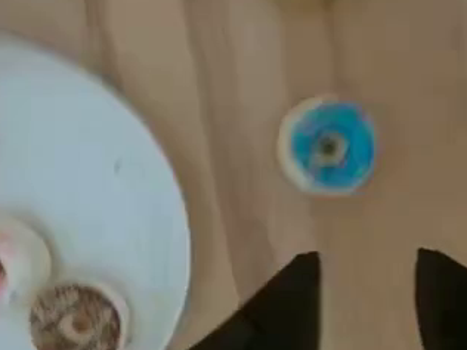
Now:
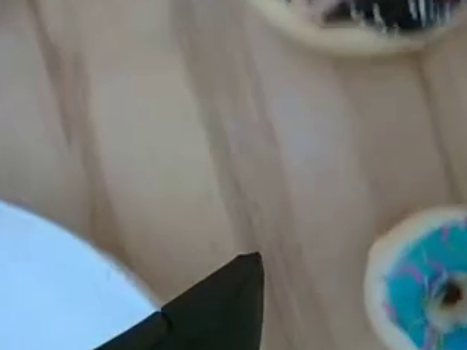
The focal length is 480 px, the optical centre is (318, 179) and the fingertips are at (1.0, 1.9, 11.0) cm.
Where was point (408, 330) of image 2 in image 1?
[301, 161]
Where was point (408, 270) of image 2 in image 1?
[303, 126]
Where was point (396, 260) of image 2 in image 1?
[297, 119]
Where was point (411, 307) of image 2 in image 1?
[304, 149]
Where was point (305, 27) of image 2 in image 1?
out of view
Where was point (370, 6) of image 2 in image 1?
out of view
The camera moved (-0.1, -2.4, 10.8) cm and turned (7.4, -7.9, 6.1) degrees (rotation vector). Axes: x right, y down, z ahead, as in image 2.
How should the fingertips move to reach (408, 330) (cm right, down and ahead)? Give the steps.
Match in image 1: (301, 161)
Lens distortion: small
Corrected for the turn = (301, 161) rotated by (-7.4, 7.9, -6.1) degrees = (369, 222)
Disparity in y = 222 - 330 = -108 px
Pixels from centre = 222 - 179 = 43 px
Depth = (focal length · move down - pixels from centre · move ahead) / disparity = (480 · (-2.4) - 43 · 10.8) / (-108) = (-1152 - 464.4) / (-108) = -1616.4 / (-108) = 15.0 cm
Right of the camera = (x - centre x) · depth / focal length = (408 - 318) · 15.0 / 480 = 2.8 cm
Down from the camera = (y - centre y) · depth / focal length = (330 - 179) · 15.0 / 480 = 4.7 cm
Offset = (right, down, depth) - fingertips = (2.8, 4.7, 15.0) - (1.0, 1.9, 11.0) = (1.8, 2.8, 4.0) cm
If I closed now, would that point be between the fingertips? no
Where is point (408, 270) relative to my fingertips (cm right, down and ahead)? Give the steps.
Match in image 1: (303, 126)
Lens distortion: small
Corrected for the turn = (303, 126) rotated by (-7.4, 7.9, -6.1) degrees = (367, 186)
Disparity in y = 186 - 270 = -84 px
Pixels from centre = 186 - 179 = 7 px
Depth = (focal length · move down - pixels from centre · move ahead) / disparity = (480 · (-2.4) - 7 · 10.8) / (-84) = (-1152 - 75.6) / (-84) = -1227.6 / (-84) = 14.6 cm
Right of the camera = (x - centre x) · depth / focal length = (408 - 318) · 14.6 / 480 = 2.7 cm
Down from the camera = (y - centre y) · depth / focal length = (270 - 179) · 14.6 / 480 = 2.8 cm
Offset = (right, down, depth) - fingertips = (2.7, 2.8, 14.6) - (1.0, 1.9, 11.0) = (1.7, 0.9, 3.6) cm
If I closed now, would that point be between the fingertips? no
